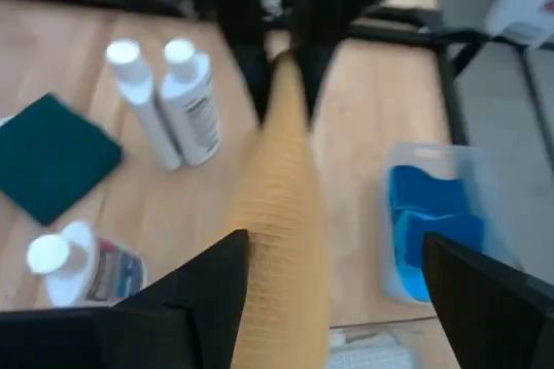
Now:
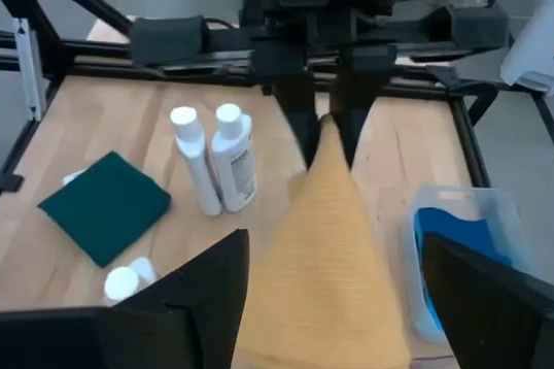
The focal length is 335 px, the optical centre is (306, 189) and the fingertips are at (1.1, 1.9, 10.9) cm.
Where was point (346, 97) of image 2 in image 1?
[308, 31]
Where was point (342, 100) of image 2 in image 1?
[303, 36]
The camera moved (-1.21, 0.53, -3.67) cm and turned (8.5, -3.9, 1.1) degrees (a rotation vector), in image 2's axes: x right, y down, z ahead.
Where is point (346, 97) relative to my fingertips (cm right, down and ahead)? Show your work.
Same point in image 1: (308, 31)
Lens distortion: small
With the camera's turn undone = (308, 31) rotated by (-8.5, 3.9, -1.1) degrees = (328, 88)
Shift in x = 328 - 346 = -18 px
Pixels from centre = 328 - 306 = 22 px
Depth = (focal length × move right - pixels from centre × move ahead) / shift = (335 × (-1.21) - 22 × (-3.67)) / (-18) = (-405.35 - (-80.74)) / (-18) = -324.61 / (-18) = 18.0 cm
Right of the camera = (x - centre x) × depth / focal length = (346 - 306) × 18.0 / 335 = 2.1 cm
Down from the camera = (y - centre y) × depth / focal length = (97 - 189) × 18.0 / 335 = -4.9 cm
Offset = (right, down, depth) - fingertips = (2.1, -4.9, 18.0) - (1.1, 1.9, 10.9) = (1.0, -6.8, 7.1) cm
Between the fingers? no
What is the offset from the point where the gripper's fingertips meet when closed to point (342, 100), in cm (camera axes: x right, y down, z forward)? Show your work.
Same point in image 1: (303, 36)
Lens distortion: small
With the camera's turn undone = (303, 36) rotated by (-8.5, 3.9, -1.1) degrees = (323, 92)
Shift in x = 323 - 342 = -19 px
Pixels from centre = 323 - 306 = 17 px
Depth = (focal length × move right - pixels from centre × move ahead) / shift = (335 × (-1.21) - 17 × (-3.67)) / (-19) = (-405.35 - (-62.39)) / (-19) = -342.96 / (-19) = 18.1 cm
Right of the camera = (x - centre x) × depth / focal length = (342 - 306) × 18.1 / 335 = 1.9 cm
Down from the camera = (y - centre y) × depth / focal length = (100 - 189) × 18.1 / 335 = -4.8 cm
Offset = (right, down, depth) - fingertips = (1.9, -4.8, 18.1) - (1.1, 1.9, 10.9) = (0.8, -6.7, 7.2) cm
Between the fingers? no
